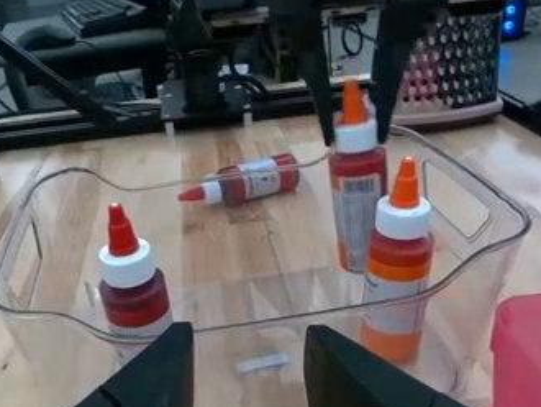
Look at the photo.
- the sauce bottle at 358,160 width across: 3.2 centimetres
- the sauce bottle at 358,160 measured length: 11.6 centimetres
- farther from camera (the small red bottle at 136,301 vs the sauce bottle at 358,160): The sauce bottle
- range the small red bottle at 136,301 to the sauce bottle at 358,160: 15.6 centimetres
